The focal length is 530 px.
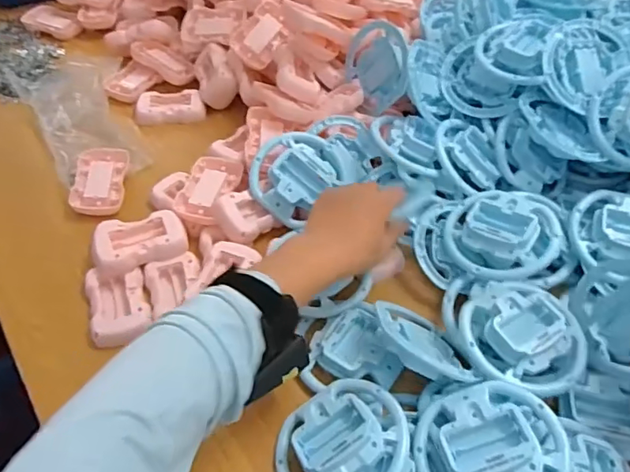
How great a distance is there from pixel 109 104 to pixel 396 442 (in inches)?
21.22

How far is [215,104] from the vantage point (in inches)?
27.33

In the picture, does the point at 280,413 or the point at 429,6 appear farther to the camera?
the point at 429,6

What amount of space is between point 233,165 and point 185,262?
130mm

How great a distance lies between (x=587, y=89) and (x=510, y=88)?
80 mm

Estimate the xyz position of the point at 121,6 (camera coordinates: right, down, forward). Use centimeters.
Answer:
(-29.5, -35.1, 81.8)

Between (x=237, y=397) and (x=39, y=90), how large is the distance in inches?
21.39

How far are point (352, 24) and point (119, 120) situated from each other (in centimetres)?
32.2

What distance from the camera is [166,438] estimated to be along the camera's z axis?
278mm

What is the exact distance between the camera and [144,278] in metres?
0.515

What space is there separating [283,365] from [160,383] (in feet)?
0.430

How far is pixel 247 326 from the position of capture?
33.8 centimetres

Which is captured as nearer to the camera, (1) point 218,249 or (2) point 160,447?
(2) point 160,447

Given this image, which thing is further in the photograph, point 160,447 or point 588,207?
point 588,207

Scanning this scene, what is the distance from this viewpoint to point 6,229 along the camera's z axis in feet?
1.831

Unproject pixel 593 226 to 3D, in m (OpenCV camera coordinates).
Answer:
(0.270, -0.010, 0.518)

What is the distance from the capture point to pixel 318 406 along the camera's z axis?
0.418 meters

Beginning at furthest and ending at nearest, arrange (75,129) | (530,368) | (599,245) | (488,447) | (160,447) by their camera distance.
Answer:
1. (75,129)
2. (599,245)
3. (530,368)
4. (488,447)
5. (160,447)

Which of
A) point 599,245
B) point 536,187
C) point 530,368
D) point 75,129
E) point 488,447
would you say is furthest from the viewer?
point 75,129

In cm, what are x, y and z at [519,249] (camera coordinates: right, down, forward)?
(18.6, 1.2, 48.6)

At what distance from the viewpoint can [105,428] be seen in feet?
0.828

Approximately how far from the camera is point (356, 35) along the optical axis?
632mm

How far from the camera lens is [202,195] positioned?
561 mm
